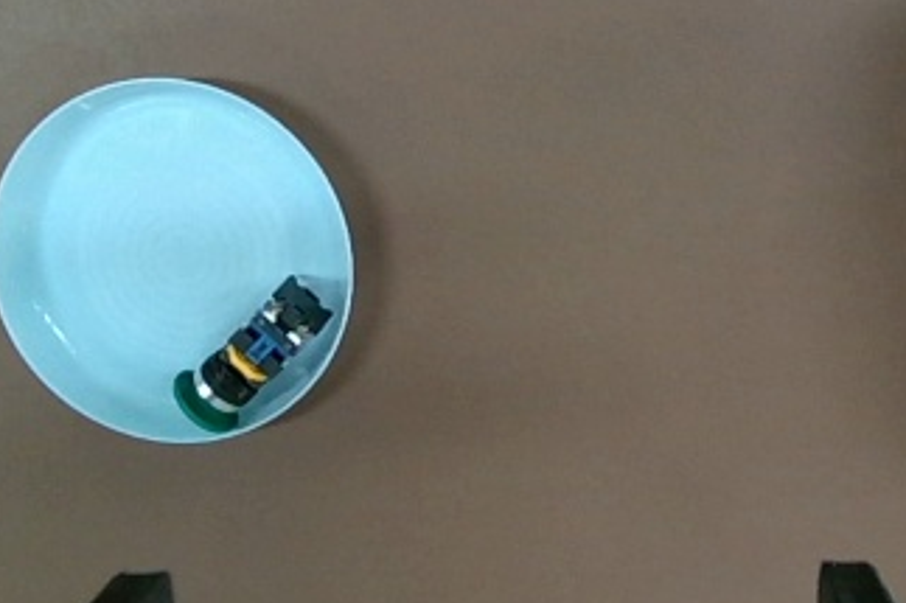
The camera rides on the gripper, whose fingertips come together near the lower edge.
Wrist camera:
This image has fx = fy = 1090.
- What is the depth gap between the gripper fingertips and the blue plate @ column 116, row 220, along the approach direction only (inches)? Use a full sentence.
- Along the tool axis, the blue plate @ column 116, row 220 sits beyond the tool tip by 15.1 inches.
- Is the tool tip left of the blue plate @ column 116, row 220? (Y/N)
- N
